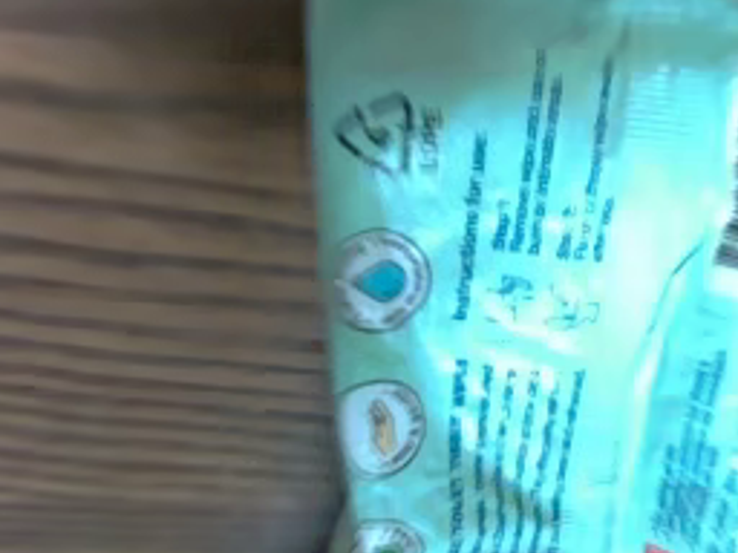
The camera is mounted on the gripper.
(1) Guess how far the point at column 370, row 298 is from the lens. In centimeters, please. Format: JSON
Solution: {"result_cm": 11.6}
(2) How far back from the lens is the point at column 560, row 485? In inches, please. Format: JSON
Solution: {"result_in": 4.6}
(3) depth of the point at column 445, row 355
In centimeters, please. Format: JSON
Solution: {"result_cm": 11.6}
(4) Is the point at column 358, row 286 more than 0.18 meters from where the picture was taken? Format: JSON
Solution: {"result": false}
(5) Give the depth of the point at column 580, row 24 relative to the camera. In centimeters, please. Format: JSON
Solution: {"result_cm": 10.8}
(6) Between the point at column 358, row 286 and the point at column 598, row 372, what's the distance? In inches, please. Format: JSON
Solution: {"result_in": 1.2}
